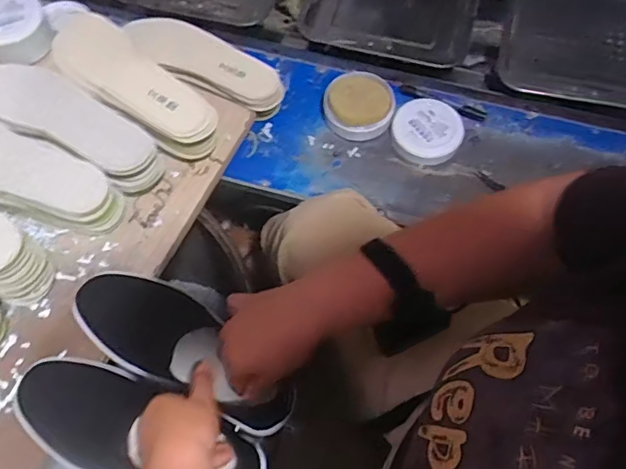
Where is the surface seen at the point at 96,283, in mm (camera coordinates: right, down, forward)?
(-244, 56, 583)

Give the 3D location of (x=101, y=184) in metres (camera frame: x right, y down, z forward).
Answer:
(-0.249, -0.059, 0.610)

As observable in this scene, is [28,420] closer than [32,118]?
Yes

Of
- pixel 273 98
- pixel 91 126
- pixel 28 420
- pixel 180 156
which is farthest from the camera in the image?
pixel 273 98

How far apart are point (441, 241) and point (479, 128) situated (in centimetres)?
43.3

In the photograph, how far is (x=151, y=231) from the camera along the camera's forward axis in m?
0.66

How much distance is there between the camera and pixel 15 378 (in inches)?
22.34

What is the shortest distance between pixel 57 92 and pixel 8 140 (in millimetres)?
83

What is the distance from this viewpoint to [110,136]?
62.3 centimetres

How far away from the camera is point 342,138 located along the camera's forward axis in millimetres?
782

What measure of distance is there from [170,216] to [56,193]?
133 millimetres

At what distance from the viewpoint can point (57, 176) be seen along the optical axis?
0.61m

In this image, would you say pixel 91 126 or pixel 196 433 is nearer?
pixel 196 433

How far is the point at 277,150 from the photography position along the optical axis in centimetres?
77.0

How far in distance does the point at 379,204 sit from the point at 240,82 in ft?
0.88

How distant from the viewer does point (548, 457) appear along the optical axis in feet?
0.85

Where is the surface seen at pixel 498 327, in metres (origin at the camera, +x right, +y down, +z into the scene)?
(0.124, 0.062, 0.345)

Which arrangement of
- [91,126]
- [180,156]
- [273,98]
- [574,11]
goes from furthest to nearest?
[574,11] → [273,98] → [180,156] → [91,126]

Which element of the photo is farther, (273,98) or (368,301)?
(273,98)

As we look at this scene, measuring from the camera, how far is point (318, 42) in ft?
2.65

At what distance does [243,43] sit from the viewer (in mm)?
830

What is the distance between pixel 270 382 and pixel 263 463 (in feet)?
0.38

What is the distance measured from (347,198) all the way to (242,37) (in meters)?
0.36
